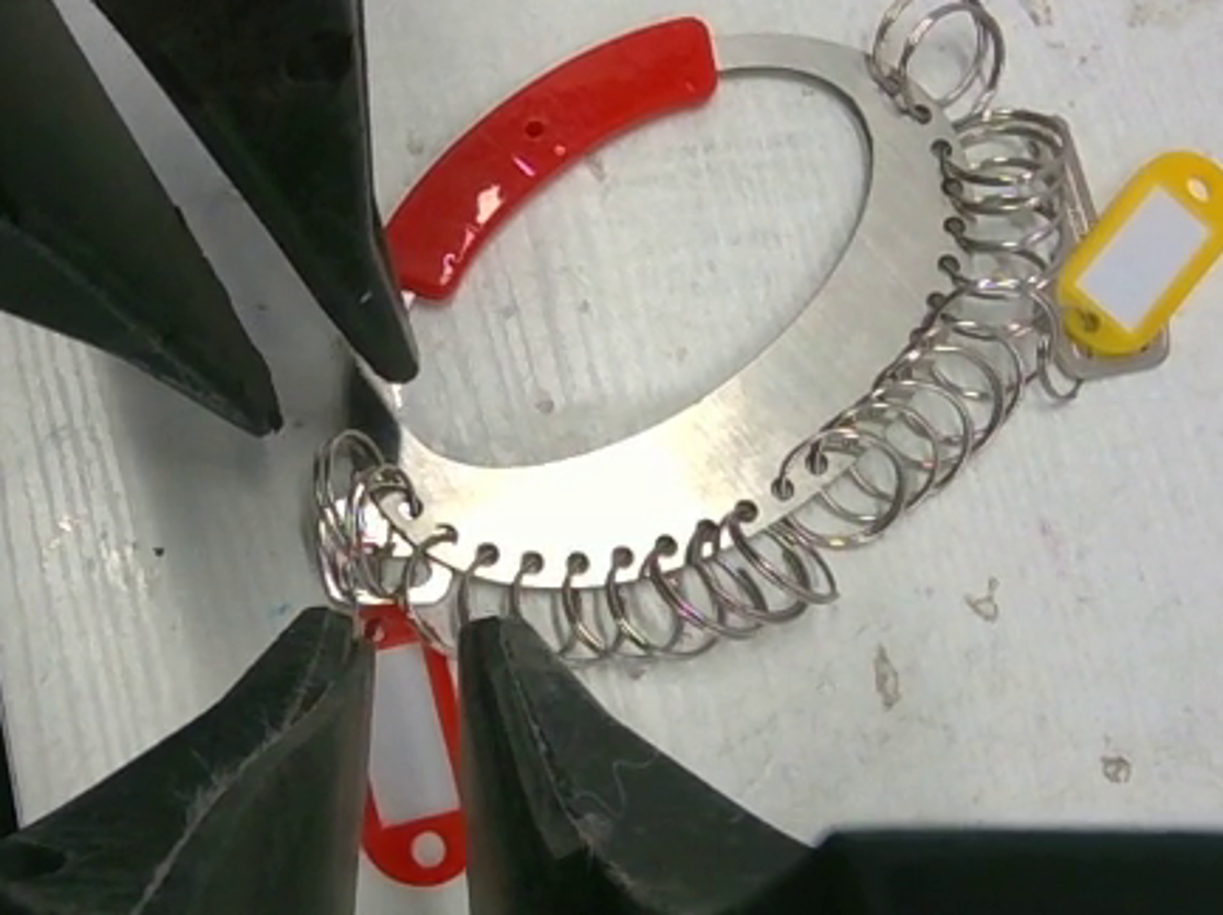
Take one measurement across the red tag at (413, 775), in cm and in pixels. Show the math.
Physical size ≈ 4.6 cm
Edge pixels: (413, 619), (413, 885)
Size in pixels = 885 - 619 = 266 px
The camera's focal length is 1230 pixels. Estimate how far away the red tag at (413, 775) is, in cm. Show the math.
Distance = focal length * physical size / size in pixels = 1230 * 4.6 / 266 = 21.3 cm
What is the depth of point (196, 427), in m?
0.225
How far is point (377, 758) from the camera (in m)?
0.216
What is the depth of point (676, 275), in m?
0.234
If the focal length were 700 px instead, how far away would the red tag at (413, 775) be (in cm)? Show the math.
Distance = focal length * physical size / size in pixels = 700 * 4.6 / 266 = 12.1 cm
